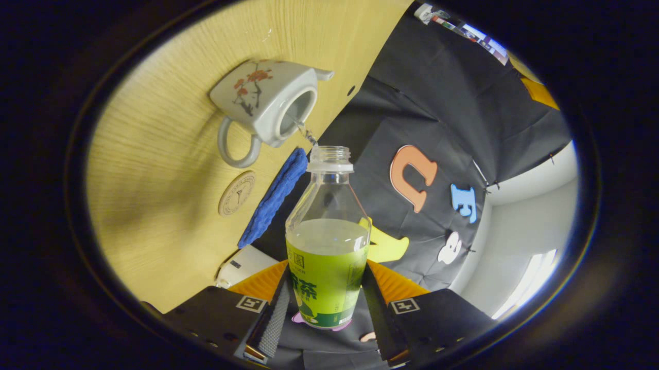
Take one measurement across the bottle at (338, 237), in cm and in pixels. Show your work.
Real size ~ 5.4 cm
Edges: (285, 237), (369, 237)
Size in pixels = 369 - 285 = 84 px
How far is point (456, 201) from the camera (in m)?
0.879
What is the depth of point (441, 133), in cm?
88.8
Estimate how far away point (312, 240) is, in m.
0.093
